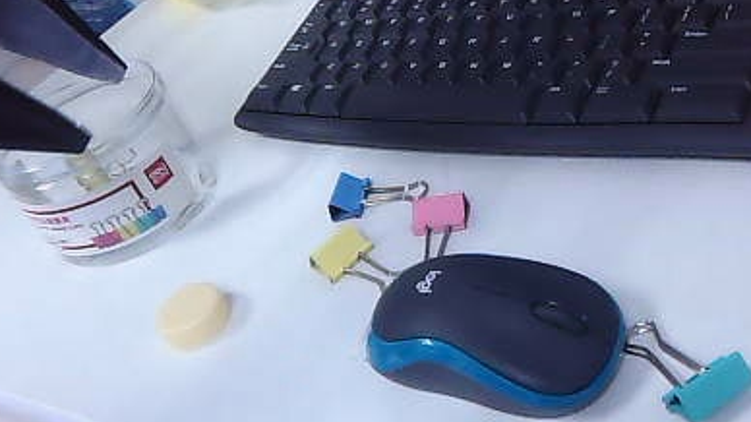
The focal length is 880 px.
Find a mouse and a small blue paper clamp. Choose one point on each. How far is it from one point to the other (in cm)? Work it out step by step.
Mouse: at (508, 333), depth ≈ 30.4 cm
Small blue paper clamp: at (353, 196), depth ≈ 43.8 cm
Gap in the image plane ≈ 8.2 cm
Depth gap = 43.8 − 30.4 = 13.4 cm
Total distance = √(gap in the image plane² + depth gap²) = √(8.2² + 13.4²) = 15.7 cm
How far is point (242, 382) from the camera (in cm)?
37.4
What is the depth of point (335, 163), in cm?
47.8
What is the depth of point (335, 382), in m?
0.35
